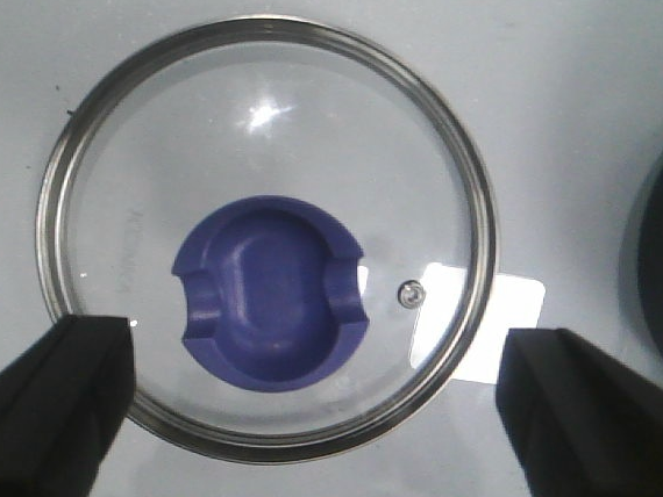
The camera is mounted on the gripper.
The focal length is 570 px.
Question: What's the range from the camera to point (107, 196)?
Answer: Roughly 21.2 centimetres.

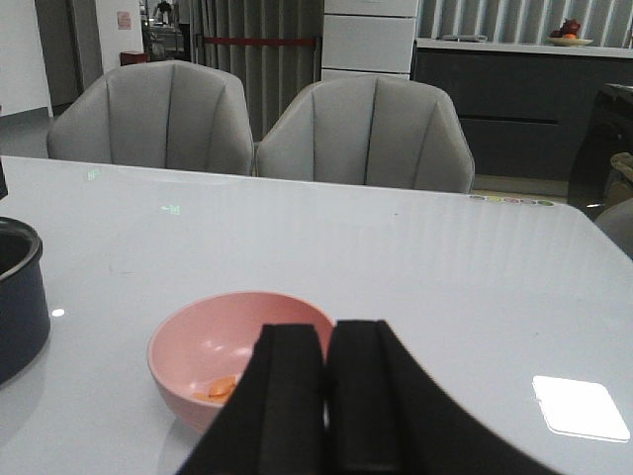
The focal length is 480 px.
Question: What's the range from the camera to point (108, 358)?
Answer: Roughly 41.8 centimetres.

